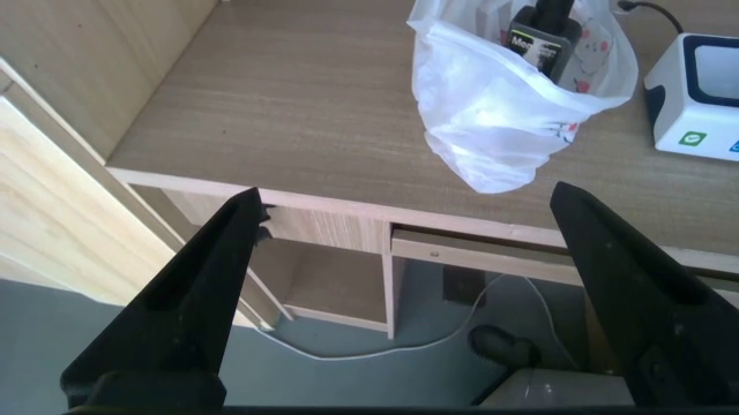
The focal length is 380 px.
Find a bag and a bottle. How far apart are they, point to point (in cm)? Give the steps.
Bag: at (504, 119), depth: about 32.4 cm
Bottle: at (545, 34), depth: about 34.8 cm
Offset in the image plane: about 10.0 cm
Depth offset = 34.8 - 32.4 = 2.4 cm
Total distance = sqrt(offset in the image plane^2 + depth offset^2) = sqrt(10.0^2 + 2.4^2) = 10.3 cm
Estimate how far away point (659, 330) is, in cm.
8.1
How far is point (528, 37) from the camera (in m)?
0.358
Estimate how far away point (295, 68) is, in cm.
48.9
